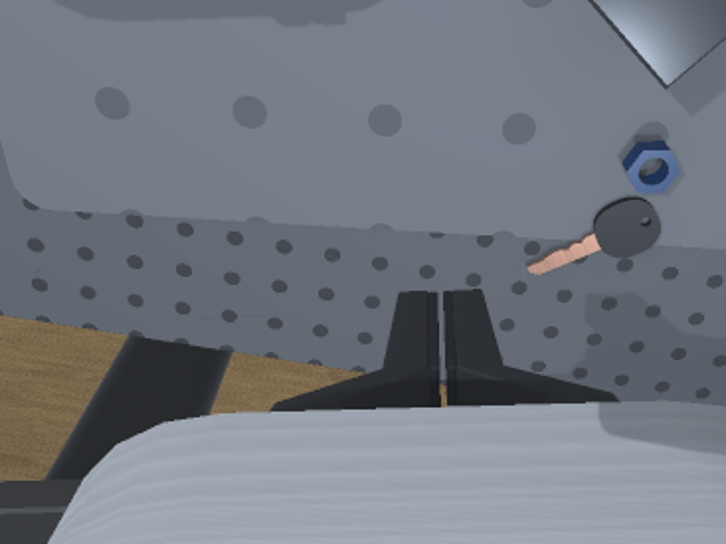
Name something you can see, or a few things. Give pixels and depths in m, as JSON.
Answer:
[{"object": "nut", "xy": [655, 179], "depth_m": 0.243}, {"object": "key", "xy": [610, 234], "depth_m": 0.259}]

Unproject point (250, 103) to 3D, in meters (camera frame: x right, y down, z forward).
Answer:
(-0.038, -0.057, 0.247)

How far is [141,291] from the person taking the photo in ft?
0.967

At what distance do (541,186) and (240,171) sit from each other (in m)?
0.109

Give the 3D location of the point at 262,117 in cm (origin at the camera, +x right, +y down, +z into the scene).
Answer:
(-3.4, -5.3, 24.9)

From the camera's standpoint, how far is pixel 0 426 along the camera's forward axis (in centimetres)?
152.6

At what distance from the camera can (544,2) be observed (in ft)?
0.721

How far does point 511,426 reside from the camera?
0.261 feet

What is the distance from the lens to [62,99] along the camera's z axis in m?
0.252

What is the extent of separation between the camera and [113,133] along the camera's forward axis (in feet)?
0.845

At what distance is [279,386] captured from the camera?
141.2cm

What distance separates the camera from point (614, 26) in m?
0.187
